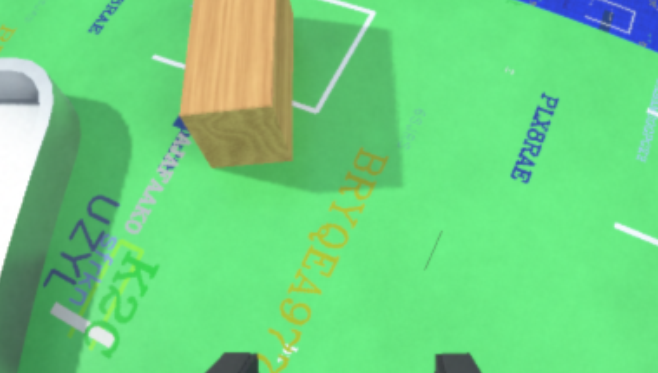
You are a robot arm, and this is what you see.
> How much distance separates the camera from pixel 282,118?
Approximately 10.9 inches.
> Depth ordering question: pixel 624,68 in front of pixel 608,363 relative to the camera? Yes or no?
No.
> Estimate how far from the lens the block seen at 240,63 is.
Approximately 10.5 inches.
